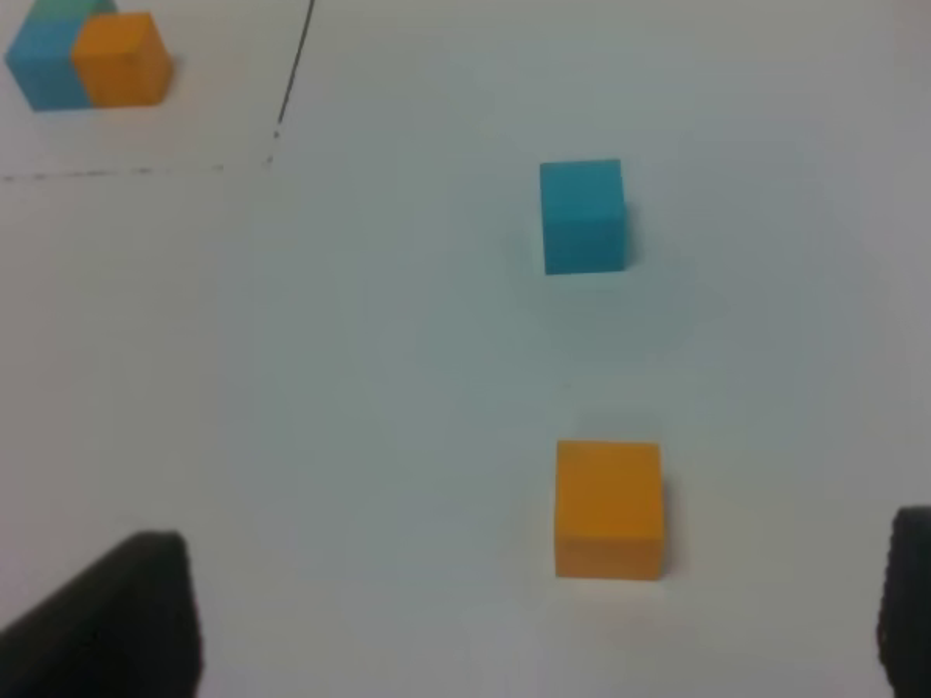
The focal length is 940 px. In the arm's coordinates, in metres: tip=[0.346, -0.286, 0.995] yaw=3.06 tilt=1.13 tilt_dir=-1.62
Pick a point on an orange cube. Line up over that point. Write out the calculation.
Orange cube: at (609, 509)
Going straight down, the gripper lands: below the picture
Error right in the picture ≈ 0.034 m
Error up in the picture ≈ 0.123 m
Picture right, in the arm's axes = (cos(yaw), sin(yaw)) = (cos(3.06), sin(3.06)) = (-0.997, 0.082)
Picture up, in the arm's axes = (-sin(yaw), cos(yaw)) = (-0.082, -0.997)
Move = error right * picture right + error up * picture up = 0.034 * (-0.997, 0.082) + 0.123 * (-0.082, -0.997) = (-0.044, -0.120) m
Goal = tip + move = (0.346, -0.286) + (-0.044, -0.120) = (0.302, -0.406) m
Distance to move = sqrt((-0.044)^2 + (-0.120)^2) = 0.128 m
Lined up before the move (within 0.02 m)? 0.128 >= 0.02, so no
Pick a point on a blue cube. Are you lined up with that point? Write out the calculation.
Blue cube: at (582, 214)
Going straight down, the gripper lands: below the picture
Error right in the picture ≈ 0.036 m
Error up in the picture ≈ 0.278 m
Picture right, in the arm's axes = (cos(yaw), sin(yaw)) = (cos(3.06), sin(3.06)) = (-0.997, 0.082)
Picture up, in the arm's axes = (-sin(yaw), cos(yaw)) = (-0.082, -0.997)
Move = error right * picture right + error up * picture up = 0.036 * (-0.997, 0.082) + 0.278 * (-0.082, -0.997) = (-0.059, -0.274) m
Goal = tip + move = (0.346, -0.286) + (-0.059, -0.274) = (0.287, -0.560) m
Distance to move = sqrt((-0.059)^2 + (-0.274)^2) = 0.280 m
Lined up (within 0.02 m)? 0.280 >= 0.02, so no
